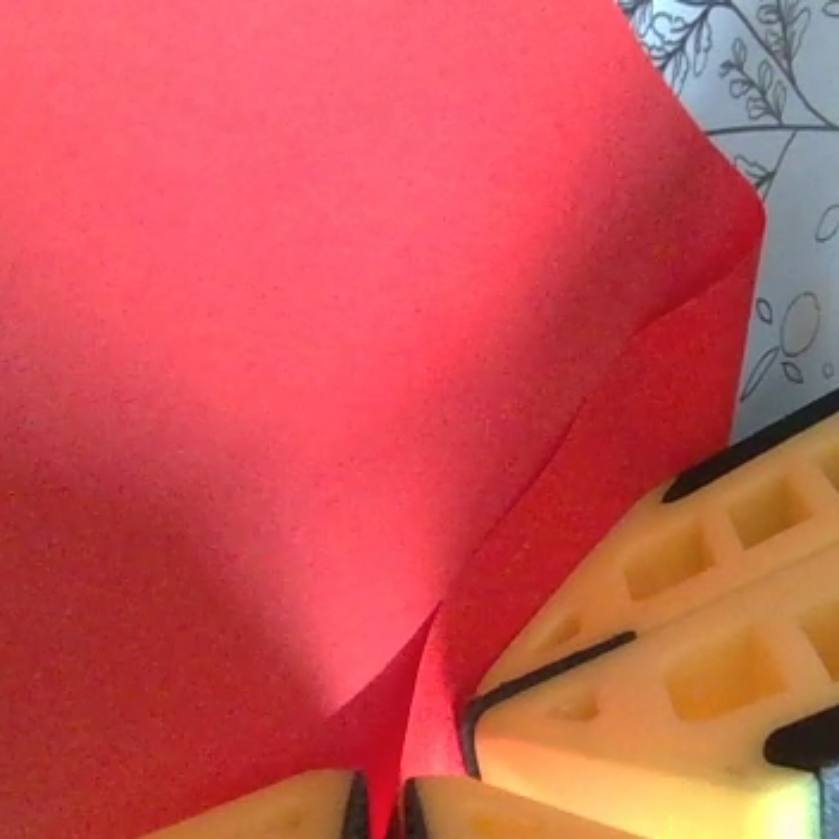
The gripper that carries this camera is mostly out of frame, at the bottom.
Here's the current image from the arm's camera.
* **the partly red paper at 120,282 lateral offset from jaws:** left: 21 mm
